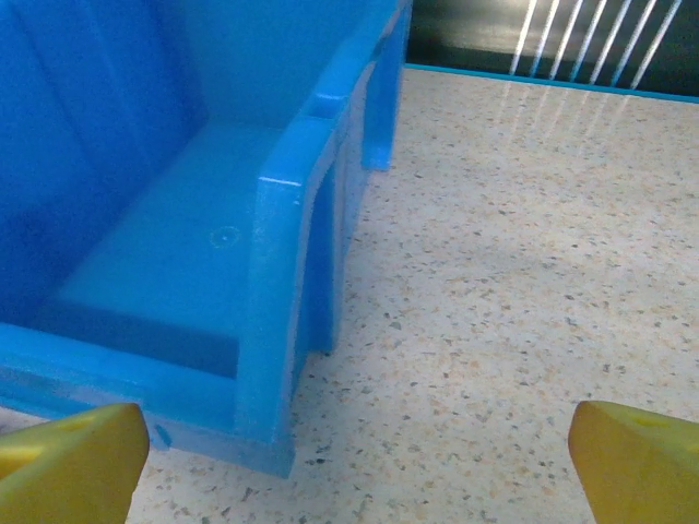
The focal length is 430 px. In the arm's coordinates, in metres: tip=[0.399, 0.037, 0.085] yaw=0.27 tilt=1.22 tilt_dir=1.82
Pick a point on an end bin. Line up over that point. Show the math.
End bin: pixel (164, 272)
Spot straight below the gripper: (347, 515)
Error right in the picture ≈ -0.092 m
Error up in the picture ≈ 0.106 m
Picture right, in the arm's axes = (cos(yaw), sin(yaw)) = (cos(0.27), sin(0.27)) = (0.964, 0.267)
Picture up, in the arm's axes = (-sin(yaw), cos(yaw)) = (-0.267, 0.964)
Move = error right · picture right + error up · picture up = -0.092 · (0.964, 0.267) + 0.106 · (-0.267, 0.964) = (-0.117, 0.078) m
Goal = tip + move = (0.399, 0.037) + (-0.117, 0.078) = (0.282, 0.115) m
Distance to move = √((-0.117)² + 0.078²) = 0.141 m
Lined up to begin with (within 0.02 m)? 0.141 ≥ 0.02, so no
